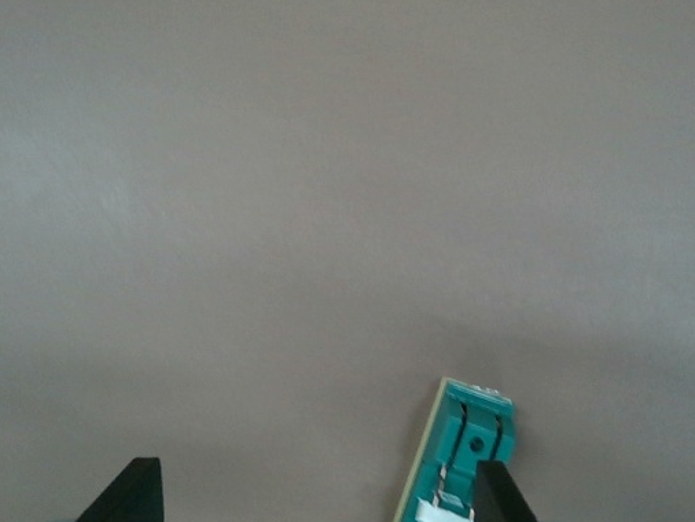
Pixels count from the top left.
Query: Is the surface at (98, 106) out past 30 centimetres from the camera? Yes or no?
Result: Yes
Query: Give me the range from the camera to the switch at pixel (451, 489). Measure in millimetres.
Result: It's 297 millimetres away.
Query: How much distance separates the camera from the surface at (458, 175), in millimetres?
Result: Approximately 367 millimetres.
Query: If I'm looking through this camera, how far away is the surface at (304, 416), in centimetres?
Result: That's 34.3 centimetres.
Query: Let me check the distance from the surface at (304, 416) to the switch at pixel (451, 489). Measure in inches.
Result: Just about 4.1 inches.
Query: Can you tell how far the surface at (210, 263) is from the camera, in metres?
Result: 0.358 metres.
